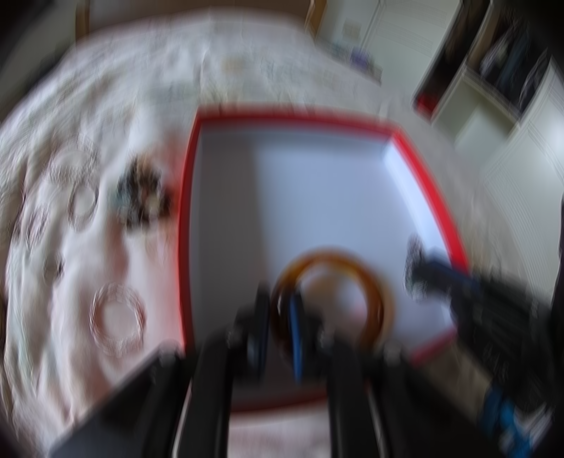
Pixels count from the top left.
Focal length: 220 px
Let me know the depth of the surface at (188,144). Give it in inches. It's about 6.9 in away.
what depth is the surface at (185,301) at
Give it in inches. Around 3.6 in.
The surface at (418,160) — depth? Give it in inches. 6.8 in or so.
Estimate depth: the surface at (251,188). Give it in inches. Approximately 6.5 in.
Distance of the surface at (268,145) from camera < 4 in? No
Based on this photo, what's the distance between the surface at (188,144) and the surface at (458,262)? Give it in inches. Close to 10.3 in.
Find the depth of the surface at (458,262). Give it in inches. Roughly 5.4 in from the viewpoint.
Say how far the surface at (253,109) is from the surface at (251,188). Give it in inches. Roughly 2.7 in in a straight line.
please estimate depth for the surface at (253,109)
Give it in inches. 6.2 in, roughly.
